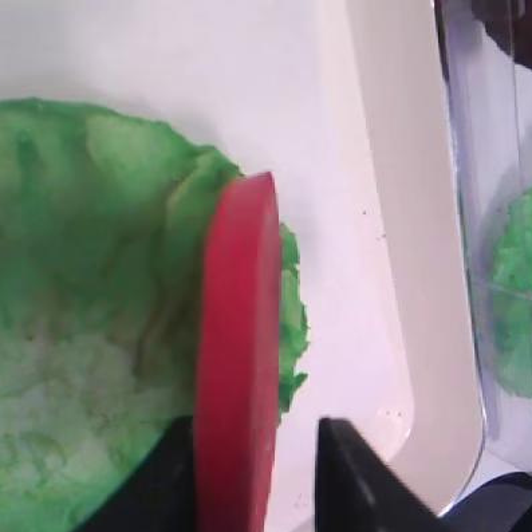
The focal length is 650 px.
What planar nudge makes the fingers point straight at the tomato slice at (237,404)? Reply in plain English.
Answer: Move the gripper 0.00 meters to the left and 0.02 meters up.
